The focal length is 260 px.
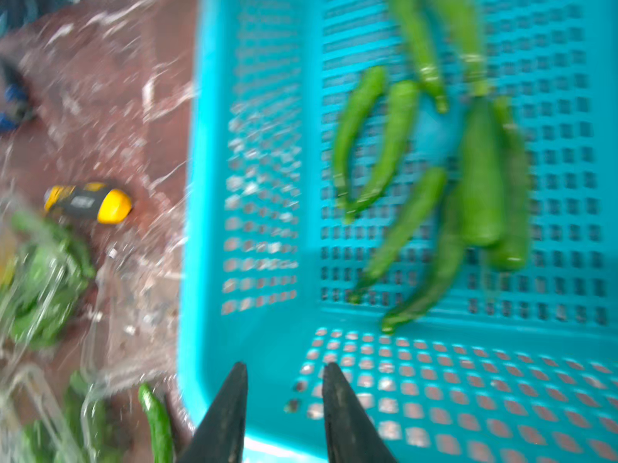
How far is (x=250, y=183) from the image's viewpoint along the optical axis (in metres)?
0.155

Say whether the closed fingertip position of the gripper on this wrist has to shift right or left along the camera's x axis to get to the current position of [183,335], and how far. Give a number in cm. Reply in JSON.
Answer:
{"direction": "left", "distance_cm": 5.2}

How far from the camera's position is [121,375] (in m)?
0.255

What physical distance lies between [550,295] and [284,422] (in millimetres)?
176

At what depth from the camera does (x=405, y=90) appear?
18.9cm

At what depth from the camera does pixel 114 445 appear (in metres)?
0.240

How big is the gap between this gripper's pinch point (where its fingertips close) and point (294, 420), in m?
0.035

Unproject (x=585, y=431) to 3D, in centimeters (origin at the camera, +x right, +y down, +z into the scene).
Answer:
(10.9, 7.4, 11.6)

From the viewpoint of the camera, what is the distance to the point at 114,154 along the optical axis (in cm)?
28.7

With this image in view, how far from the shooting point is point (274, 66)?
18.2cm

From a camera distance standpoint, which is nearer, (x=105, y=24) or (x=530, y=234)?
(x=530, y=234)

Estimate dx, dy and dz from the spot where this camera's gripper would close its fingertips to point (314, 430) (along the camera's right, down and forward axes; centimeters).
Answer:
(1.1, 2.9, 1.6)

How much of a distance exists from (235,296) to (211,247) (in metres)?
0.031

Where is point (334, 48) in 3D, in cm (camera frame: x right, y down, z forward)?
(2.1, -14.8, 22.6)

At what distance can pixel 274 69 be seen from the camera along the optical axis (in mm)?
180

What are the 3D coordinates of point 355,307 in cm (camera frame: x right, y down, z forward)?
(3.4, 5.4, 20.3)

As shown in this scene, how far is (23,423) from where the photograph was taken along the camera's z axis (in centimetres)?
19.9

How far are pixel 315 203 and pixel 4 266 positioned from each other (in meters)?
0.293

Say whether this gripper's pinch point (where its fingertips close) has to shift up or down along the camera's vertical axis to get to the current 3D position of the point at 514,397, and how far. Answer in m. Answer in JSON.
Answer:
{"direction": "down", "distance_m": 0.022}

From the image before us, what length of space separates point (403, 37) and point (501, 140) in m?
0.110

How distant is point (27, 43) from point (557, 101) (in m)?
0.655

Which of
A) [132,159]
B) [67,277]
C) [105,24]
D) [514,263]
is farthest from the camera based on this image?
[105,24]

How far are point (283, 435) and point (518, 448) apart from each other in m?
0.090

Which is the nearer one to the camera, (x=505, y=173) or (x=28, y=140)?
(x=505, y=173)

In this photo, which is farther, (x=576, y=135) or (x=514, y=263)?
(x=576, y=135)

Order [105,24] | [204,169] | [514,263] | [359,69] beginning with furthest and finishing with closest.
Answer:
[105,24] > [359,69] > [514,263] > [204,169]

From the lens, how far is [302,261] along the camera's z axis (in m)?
0.208
